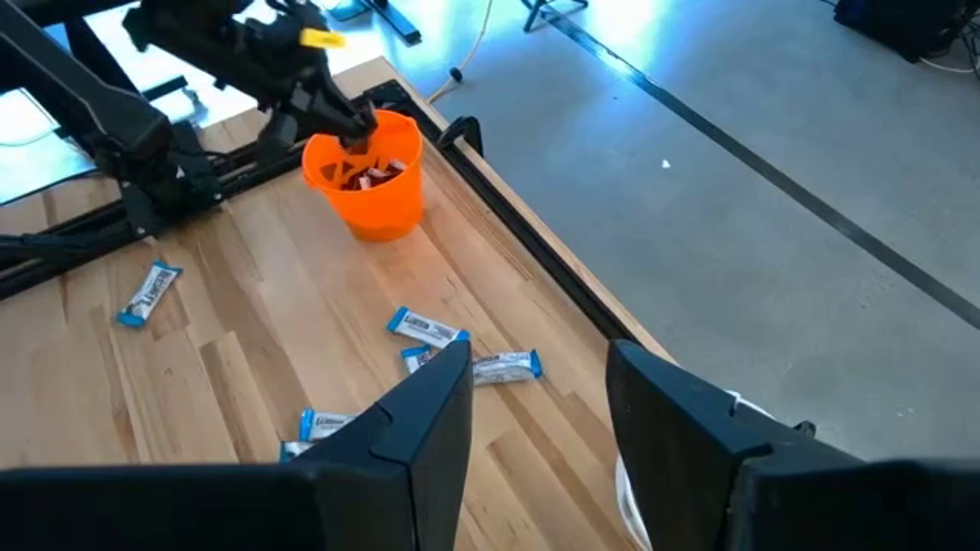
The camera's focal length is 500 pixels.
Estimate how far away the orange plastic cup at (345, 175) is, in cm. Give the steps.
Physical size: about 14.1 cm
Edges: (303, 175), (420, 175)
Apparent size = 420 - 303 = 117 px
Depth = focal length * physical size / apparent size = 500 * 14.1 / 117 = 60.3 cm
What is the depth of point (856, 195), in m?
1.802
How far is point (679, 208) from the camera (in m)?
1.803
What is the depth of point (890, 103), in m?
2.073
